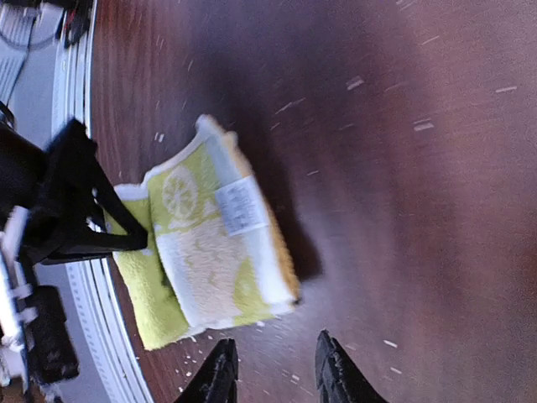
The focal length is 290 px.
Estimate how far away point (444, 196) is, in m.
0.140
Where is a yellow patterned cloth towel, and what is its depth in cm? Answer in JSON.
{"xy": [213, 269], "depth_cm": 18.7}
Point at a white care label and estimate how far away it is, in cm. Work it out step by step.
Position in the image: (239, 199)
Edge pixels: (233, 182), (250, 230)
Span in the image = √((250 - 233)² + (230 - 182)²) = 51 px
Actual span ≈ 3.1 cm
Depth = focal length × actual span / span in the image = 290 × 3.1 / 51 = 17.6 cm
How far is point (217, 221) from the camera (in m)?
0.187
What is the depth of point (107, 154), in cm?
27.0
